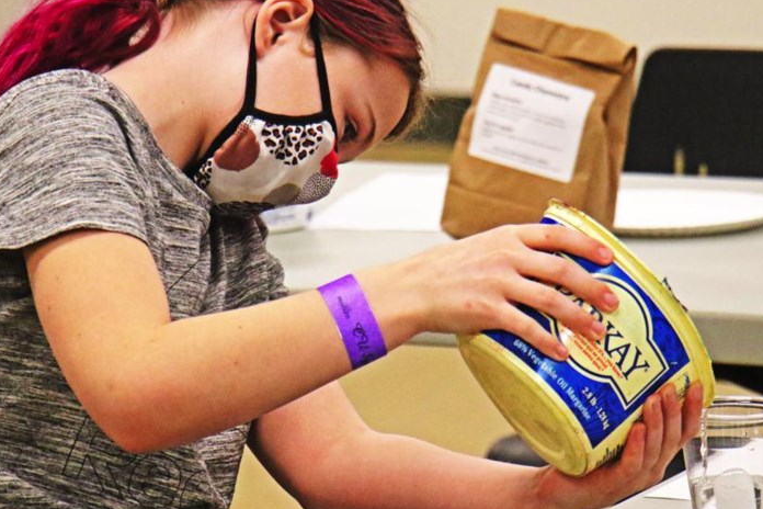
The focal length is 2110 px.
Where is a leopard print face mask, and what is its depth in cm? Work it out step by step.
Pixel: (271, 153)
Edges: (220, 212), (328, 82)
Size in the image = √((328 − 220)² + (212 − 82)²) = 169 px
Real size ≈ 13.3 cm
Depth = focal length × real size ÷ size in the image = 2110 × 13.3 ÷ 169 = 166.1 cm
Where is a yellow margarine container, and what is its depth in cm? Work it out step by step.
Pixel: (593, 370)
Edges: (516, 431), (670, 291)
Size in the image = √((670 − 516)² + (431 − 291)²) = 208 px
Real size ≈ 13.7 cm
Depth = focal length × real size ÷ size in the image = 2110 × 13.7 ÷ 208 = 139.0 cm
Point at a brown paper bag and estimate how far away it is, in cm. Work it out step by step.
Pixel: (551, 70)
Edges: (481, 230), (591, 31)
Size in the image = √((591 − 481)² + (230 − 31)²) = 227 px
Real size ≈ 24.8 cm
Depth = focal length × real size ÷ size in the image = 2110 × 24.8 ÷ 227 = 230.5 cm
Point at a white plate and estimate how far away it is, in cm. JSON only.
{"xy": [691, 211], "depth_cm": 247.0}
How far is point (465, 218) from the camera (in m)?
2.343
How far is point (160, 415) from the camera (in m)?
1.417
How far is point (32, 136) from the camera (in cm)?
150.2
